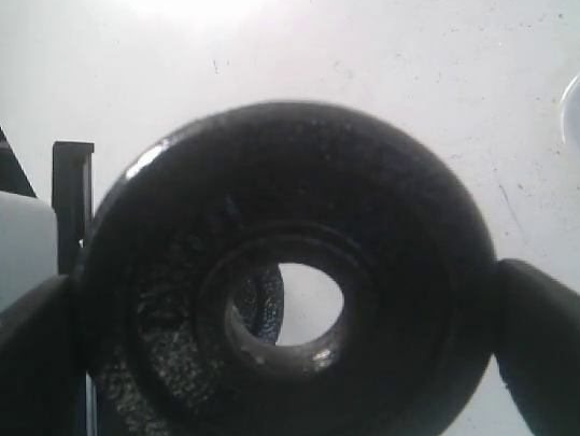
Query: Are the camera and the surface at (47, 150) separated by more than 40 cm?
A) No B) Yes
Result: B)
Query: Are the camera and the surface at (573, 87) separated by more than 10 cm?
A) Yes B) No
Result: A)
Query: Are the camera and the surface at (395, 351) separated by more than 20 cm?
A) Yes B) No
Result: B)
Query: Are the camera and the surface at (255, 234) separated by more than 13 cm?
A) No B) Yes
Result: A)
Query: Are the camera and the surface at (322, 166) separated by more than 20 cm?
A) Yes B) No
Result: B)
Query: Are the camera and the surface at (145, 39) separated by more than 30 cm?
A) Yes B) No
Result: A)
